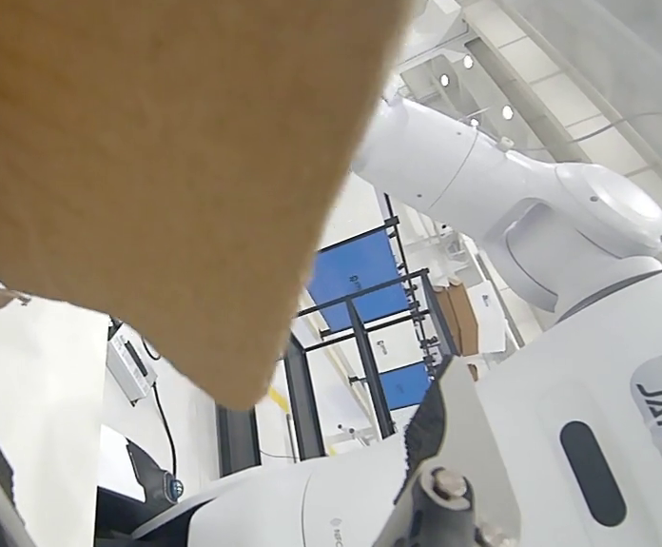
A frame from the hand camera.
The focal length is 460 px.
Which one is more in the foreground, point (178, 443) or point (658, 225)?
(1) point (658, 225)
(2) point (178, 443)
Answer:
1
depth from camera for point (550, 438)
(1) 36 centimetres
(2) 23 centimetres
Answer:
1
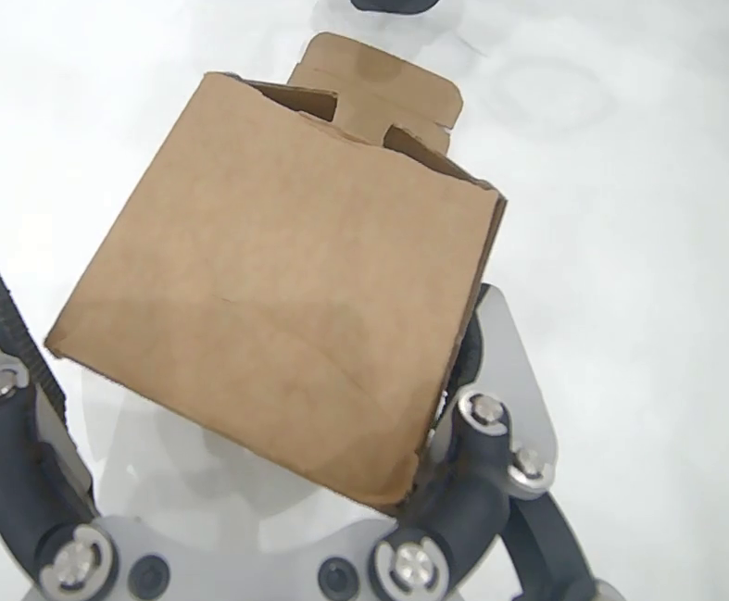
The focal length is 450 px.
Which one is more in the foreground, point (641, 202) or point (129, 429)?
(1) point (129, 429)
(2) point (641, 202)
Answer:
1
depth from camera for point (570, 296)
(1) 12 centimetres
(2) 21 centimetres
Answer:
2
